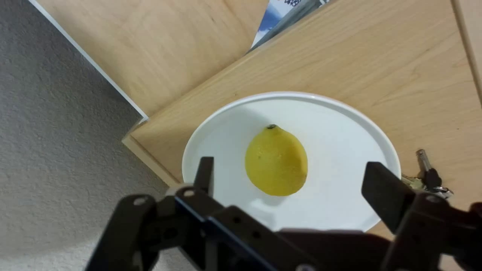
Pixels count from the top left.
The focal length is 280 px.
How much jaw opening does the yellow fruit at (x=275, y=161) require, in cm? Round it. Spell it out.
Seven centimetres.
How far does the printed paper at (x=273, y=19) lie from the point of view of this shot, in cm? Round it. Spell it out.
Twenty-nine centimetres.
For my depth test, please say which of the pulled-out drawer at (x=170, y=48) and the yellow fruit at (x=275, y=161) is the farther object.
The pulled-out drawer.
